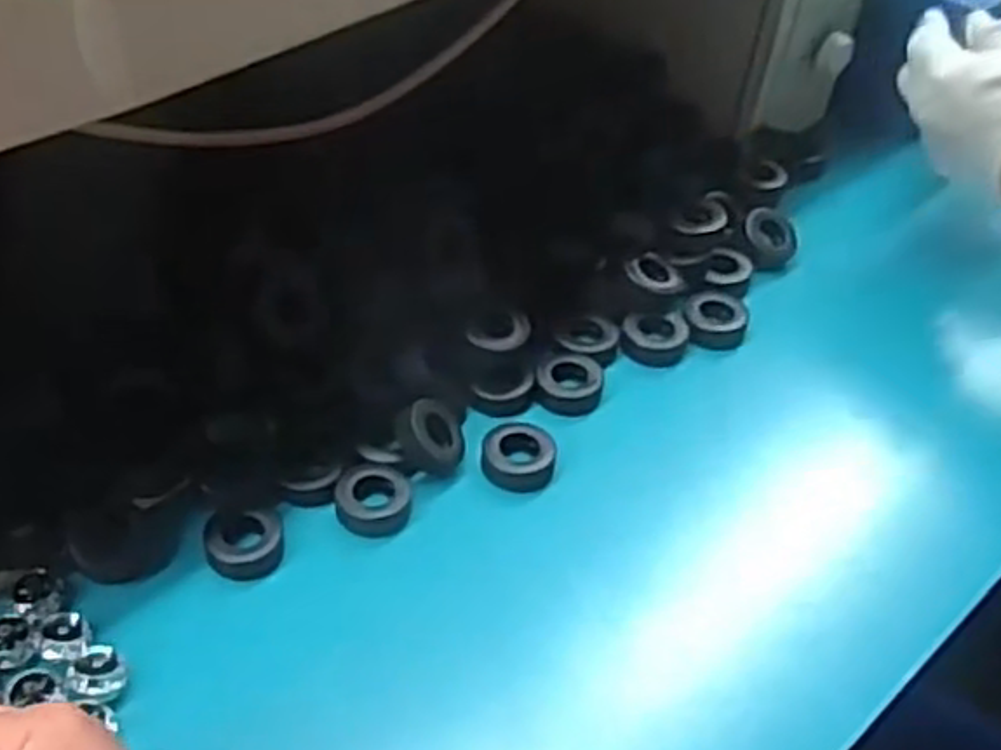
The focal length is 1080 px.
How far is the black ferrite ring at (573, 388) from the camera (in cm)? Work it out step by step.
Opposite edges: (534, 383), (604, 383)
Physical size ≈ 3.8 cm
Apparent size = 604 - 534 = 70 px
Distance from the camera = focal length · physical size / apparent size = 1080 · 3.8 / 70 = 58.6 cm
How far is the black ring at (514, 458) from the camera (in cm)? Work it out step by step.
Opposite edges: (479, 458), (557, 458)
Physical size ≈ 3.9 cm
Apparent size = 557 - 479 = 78 px
Distance from the camera = focal length · physical size / apparent size = 1080 · 3.9 / 78 = 54.0 cm
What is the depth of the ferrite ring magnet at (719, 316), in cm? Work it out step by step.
Opposite edges: (683, 315), (749, 315)
Physical size ≈ 3.8 cm
Apparent size = 749 - 683 = 66 px
Distance from the camera = focal length · physical size / apparent size = 1080 · 3.8 / 66 = 62.2 cm
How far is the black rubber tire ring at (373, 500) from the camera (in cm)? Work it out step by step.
Opposite edges: (333, 500), (413, 500)
Physical size ≈ 3.9 cm
Apparent size = 413 - 333 = 80 px
Distance from the camera = focal length · physical size / apparent size = 1080 · 3.9 / 80 = 52.6 cm
